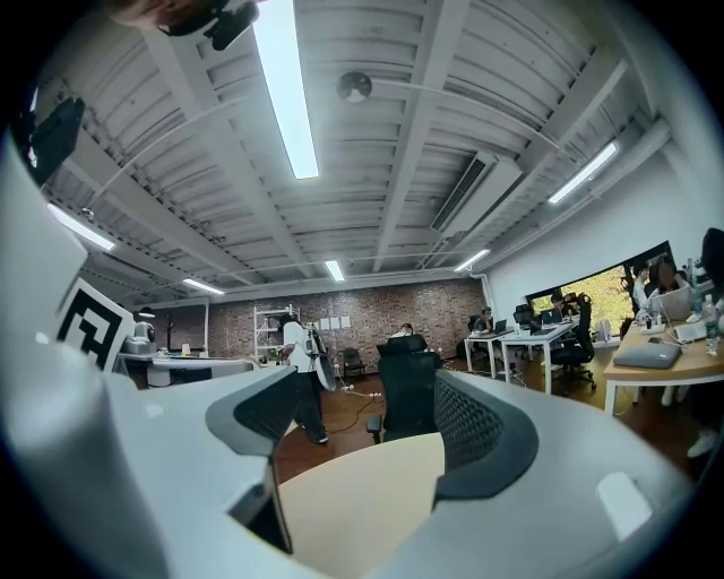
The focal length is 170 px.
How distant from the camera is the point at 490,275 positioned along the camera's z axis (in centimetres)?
426.6

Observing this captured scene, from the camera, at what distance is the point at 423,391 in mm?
1091

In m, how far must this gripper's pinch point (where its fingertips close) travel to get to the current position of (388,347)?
1.368

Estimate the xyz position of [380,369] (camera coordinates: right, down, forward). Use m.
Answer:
(0.124, 0.646, 1.268)

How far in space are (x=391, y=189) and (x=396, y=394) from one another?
6.690 ft

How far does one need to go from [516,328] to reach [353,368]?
317.2cm

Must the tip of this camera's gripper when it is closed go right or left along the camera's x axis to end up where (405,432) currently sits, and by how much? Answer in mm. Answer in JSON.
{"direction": "right", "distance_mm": 282}

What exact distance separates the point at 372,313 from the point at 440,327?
73.39 inches

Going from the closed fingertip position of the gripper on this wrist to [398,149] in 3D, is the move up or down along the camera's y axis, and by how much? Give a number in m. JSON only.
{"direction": "up", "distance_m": 1.379}

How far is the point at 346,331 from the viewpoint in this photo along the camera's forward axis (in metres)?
4.198

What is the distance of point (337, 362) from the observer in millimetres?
3984

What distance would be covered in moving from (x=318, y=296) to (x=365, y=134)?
3751mm

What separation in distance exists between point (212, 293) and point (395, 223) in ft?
17.066

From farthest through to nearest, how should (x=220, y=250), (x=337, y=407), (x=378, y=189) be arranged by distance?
(x=220, y=250) > (x=337, y=407) > (x=378, y=189)

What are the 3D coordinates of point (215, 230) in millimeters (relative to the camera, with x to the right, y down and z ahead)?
(-2355, -899, 2132)

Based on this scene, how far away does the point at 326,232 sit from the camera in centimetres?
280.8

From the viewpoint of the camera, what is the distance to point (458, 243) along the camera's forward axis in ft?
10.079

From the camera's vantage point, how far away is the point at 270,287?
4238mm

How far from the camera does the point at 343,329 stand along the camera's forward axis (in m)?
4.208

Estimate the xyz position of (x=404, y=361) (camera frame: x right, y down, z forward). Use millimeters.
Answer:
(305, 574, 1246)

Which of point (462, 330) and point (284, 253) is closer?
point (284, 253)

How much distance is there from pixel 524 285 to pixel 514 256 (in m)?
0.752

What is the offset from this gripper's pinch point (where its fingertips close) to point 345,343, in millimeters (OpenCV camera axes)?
(-470, 1342, 4014)

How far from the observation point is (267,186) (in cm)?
167.0

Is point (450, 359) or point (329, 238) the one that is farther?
point (450, 359)

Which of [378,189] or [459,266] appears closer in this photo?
[378,189]

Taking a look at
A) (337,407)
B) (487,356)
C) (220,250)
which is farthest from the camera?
(487,356)
